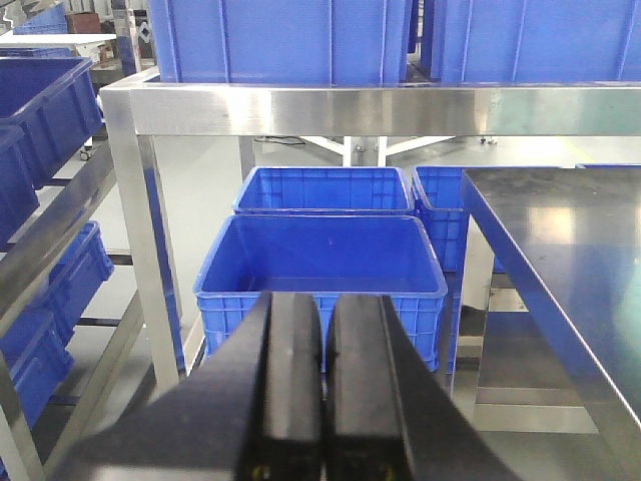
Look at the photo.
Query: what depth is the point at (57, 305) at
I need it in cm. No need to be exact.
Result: Roughly 114 cm.
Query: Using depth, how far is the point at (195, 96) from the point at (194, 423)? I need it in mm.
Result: It comes to 570 mm.
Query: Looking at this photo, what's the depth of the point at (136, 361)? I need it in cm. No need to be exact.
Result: Estimated at 143 cm.
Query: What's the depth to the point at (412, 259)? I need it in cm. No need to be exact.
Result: 105 cm, roughly.
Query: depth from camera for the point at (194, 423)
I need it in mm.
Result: Close to 67 mm.
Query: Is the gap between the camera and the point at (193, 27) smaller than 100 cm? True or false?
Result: True
